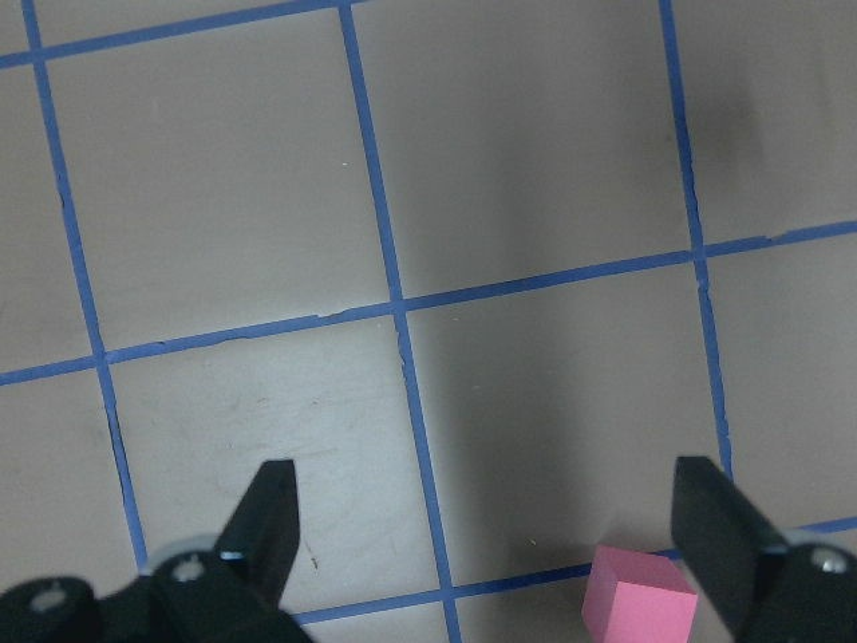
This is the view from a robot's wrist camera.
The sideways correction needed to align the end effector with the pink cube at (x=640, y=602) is 0.127 metres right.
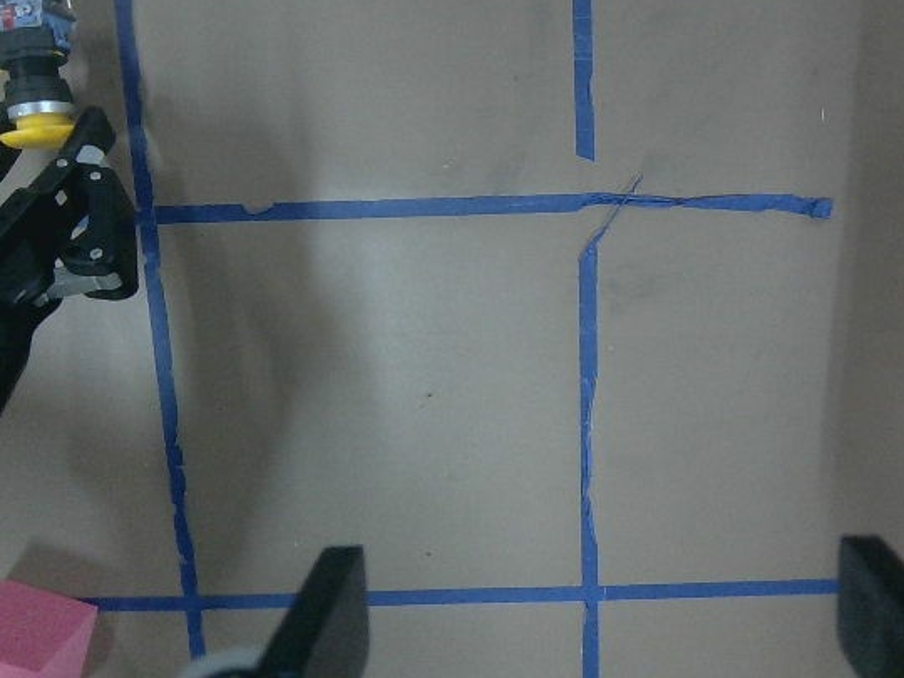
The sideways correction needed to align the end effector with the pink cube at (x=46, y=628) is 0.305 metres left.
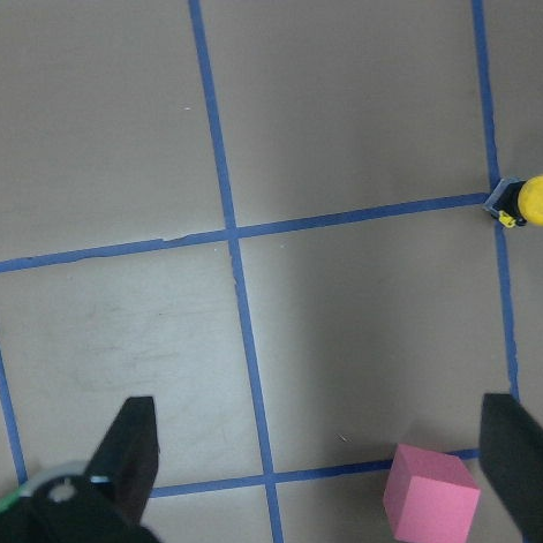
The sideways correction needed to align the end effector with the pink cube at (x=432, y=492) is 0.112 metres right.
